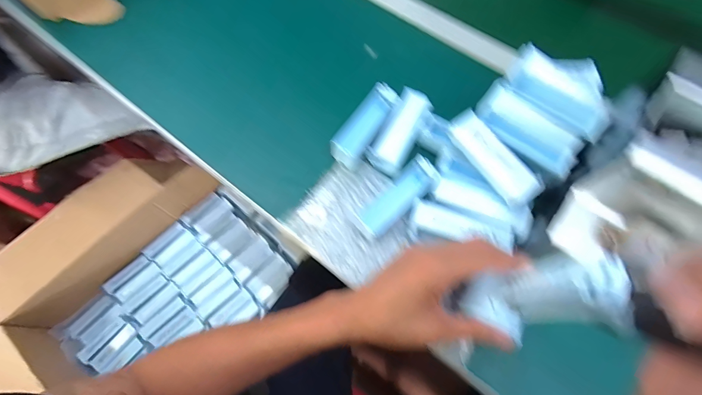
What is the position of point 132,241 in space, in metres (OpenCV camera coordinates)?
(-0.498, 0.101, 0.767)

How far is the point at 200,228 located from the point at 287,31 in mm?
494

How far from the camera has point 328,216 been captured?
1.224 feet

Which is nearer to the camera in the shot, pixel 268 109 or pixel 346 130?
pixel 346 130

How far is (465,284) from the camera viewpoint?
310mm

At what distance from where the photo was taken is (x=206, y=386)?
1.064 feet

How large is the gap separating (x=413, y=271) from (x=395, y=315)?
4.0 centimetres

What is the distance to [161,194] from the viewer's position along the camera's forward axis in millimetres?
728

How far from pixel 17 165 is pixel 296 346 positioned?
2.412 ft

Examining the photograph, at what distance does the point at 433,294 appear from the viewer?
0.907 feet

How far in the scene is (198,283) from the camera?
30.35 inches

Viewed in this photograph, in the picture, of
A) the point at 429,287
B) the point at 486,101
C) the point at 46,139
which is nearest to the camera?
the point at 429,287

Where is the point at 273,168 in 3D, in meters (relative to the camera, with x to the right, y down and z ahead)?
(-0.167, -0.063, 0.724)

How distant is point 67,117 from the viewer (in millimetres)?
665

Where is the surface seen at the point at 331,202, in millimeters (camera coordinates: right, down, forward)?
(-22, 6, 376)

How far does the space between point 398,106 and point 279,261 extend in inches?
20.43

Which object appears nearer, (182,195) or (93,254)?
(93,254)

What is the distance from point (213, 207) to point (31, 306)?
380 millimetres

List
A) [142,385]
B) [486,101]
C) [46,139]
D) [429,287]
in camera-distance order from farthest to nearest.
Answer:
1. [46,139]
2. [486,101]
3. [142,385]
4. [429,287]

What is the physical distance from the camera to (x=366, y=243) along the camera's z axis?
35.8 cm

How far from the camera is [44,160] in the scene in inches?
27.44

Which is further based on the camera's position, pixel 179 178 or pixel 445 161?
pixel 179 178

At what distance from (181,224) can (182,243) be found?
48 mm
